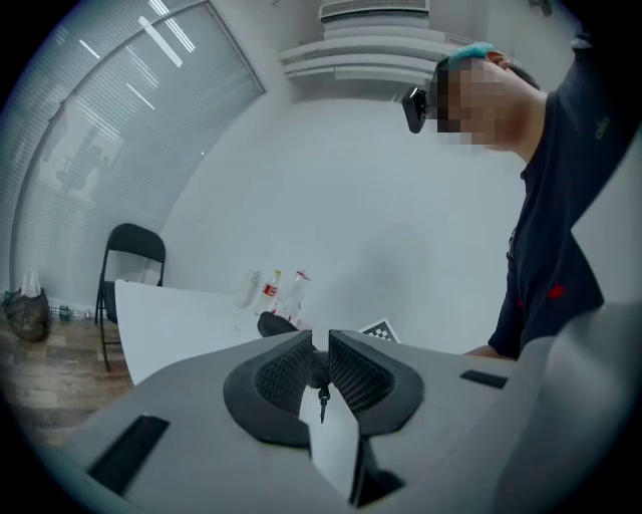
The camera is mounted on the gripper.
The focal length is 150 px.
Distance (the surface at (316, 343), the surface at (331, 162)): 101.9 centimetres
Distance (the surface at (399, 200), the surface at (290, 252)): 61.6 centimetres
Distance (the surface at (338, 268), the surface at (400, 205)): 44.2 centimetres
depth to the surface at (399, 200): 69.0 centimetres
